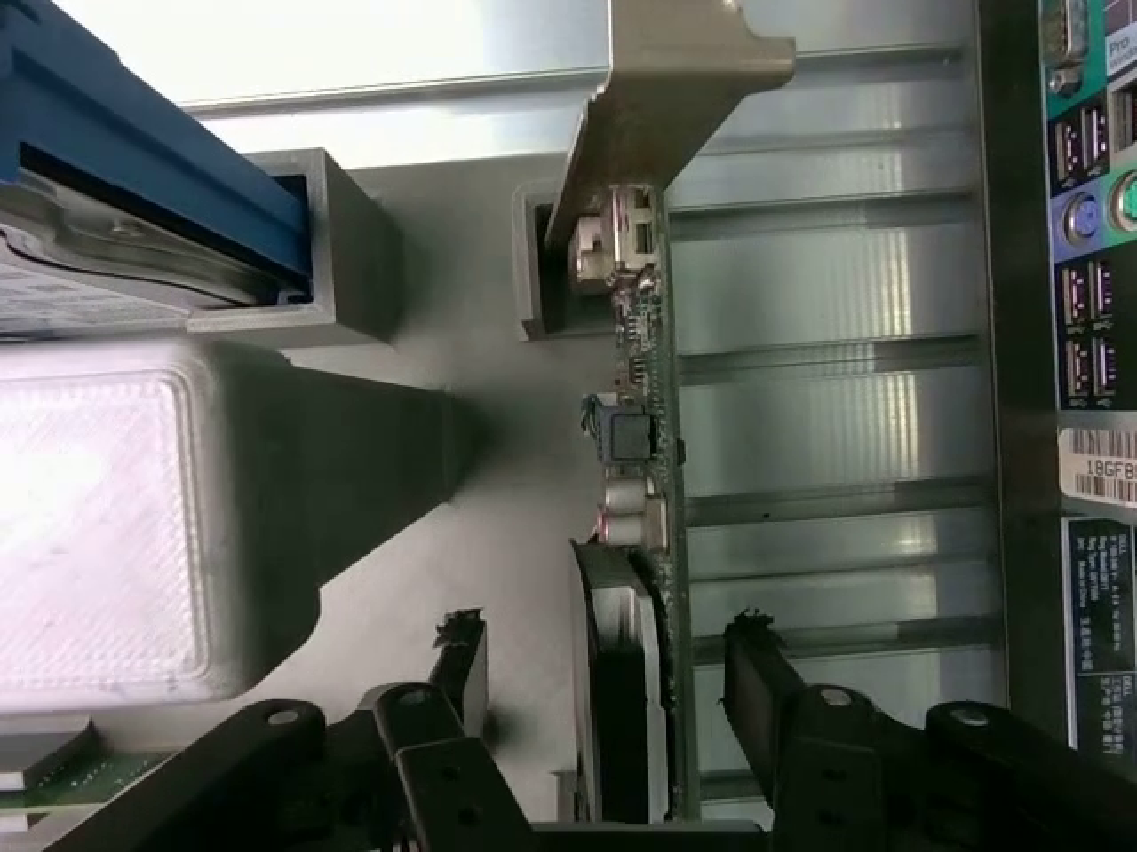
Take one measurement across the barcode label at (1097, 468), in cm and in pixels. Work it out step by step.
True span ≈ 1.7 cm
Edge pixels: (1097, 430), (1097, 501)
Span in pixels = 501 - 430 = 71 px
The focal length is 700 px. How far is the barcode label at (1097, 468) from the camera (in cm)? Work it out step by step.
Depth = focal length × true span / span in pixels = 700 × 1.7 / 71 = 16.8 cm
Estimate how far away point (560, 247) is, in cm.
15.1
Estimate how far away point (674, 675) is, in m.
0.116
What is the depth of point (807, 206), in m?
0.190
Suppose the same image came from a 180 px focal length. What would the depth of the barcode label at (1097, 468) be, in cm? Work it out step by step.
Depth = focal length × true span / span in pixels = 180 × 1.7 / 71 = 4.3 cm
